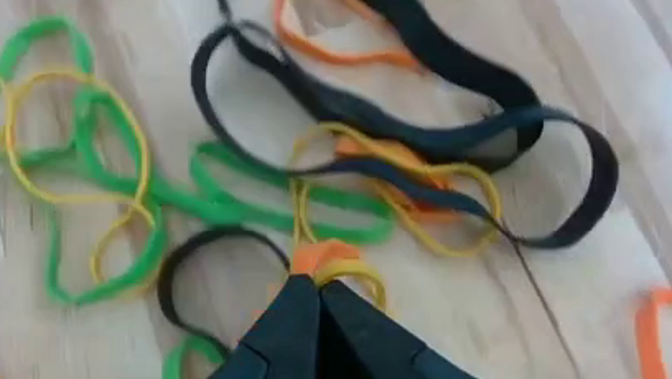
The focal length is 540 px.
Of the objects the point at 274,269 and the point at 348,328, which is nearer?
the point at 348,328

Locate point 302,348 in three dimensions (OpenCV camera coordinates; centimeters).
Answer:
(-0.5, 2.2, 7.3)

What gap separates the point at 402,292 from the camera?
191mm

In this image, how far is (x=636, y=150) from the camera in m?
0.22

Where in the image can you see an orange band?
(320, 257)

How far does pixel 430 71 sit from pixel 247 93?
0.236 ft

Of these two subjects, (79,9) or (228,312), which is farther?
(79,9)

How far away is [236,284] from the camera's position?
186mm

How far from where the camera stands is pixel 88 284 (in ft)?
0.59

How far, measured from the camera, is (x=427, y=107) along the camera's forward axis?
21.4 centimetres

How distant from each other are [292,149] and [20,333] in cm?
11.8

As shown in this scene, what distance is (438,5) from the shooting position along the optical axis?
0.23m

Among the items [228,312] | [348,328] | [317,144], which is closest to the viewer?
[348,328]

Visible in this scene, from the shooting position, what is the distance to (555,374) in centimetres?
18.9

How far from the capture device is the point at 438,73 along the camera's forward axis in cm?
21.5

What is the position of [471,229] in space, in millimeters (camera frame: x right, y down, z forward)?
(48, 15, 201)

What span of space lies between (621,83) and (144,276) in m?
0.20
